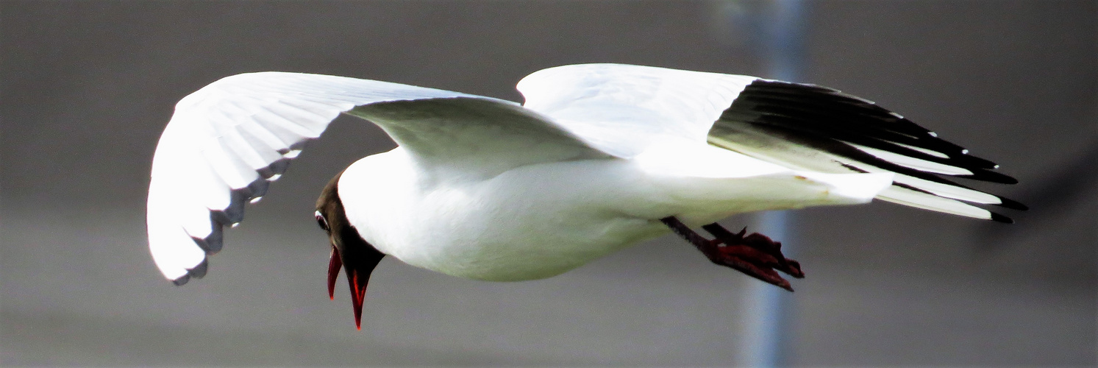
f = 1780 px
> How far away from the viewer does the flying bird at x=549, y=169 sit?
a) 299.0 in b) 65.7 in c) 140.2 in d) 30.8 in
d)
